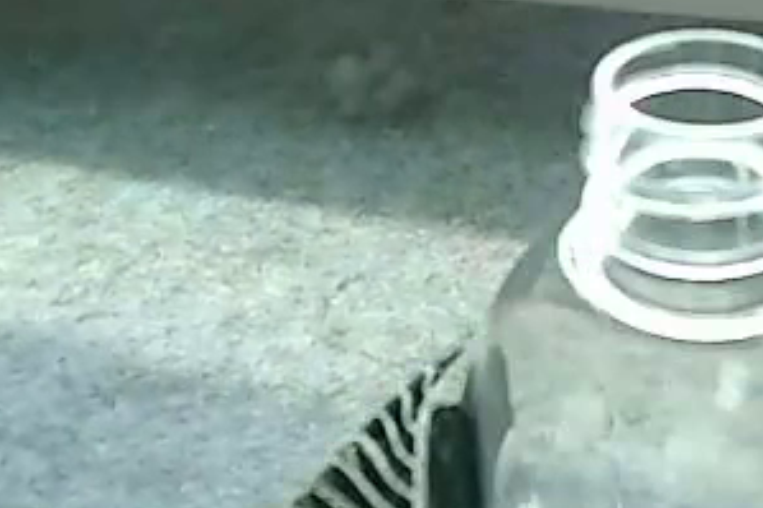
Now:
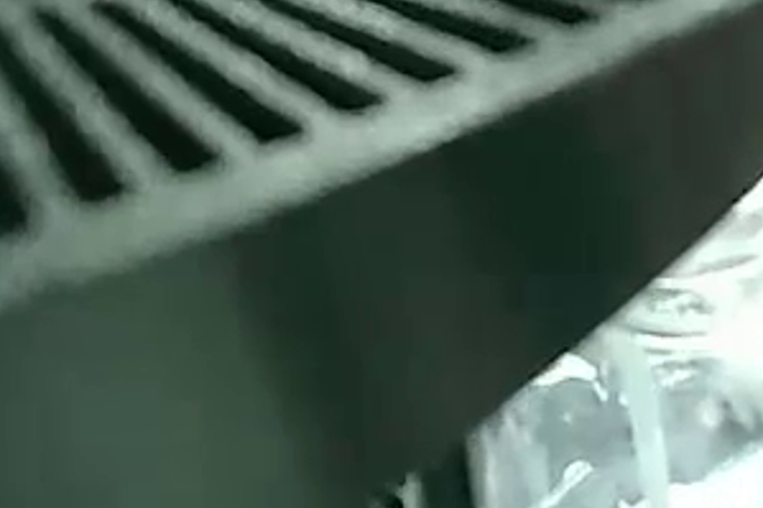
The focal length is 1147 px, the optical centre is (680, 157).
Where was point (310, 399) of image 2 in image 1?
out of view
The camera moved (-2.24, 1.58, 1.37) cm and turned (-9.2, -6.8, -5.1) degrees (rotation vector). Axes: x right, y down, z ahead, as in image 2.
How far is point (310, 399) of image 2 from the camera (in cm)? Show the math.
Match in image 1: out of view, so can't triangulate
Depth by eye ≈ 4.7 cm
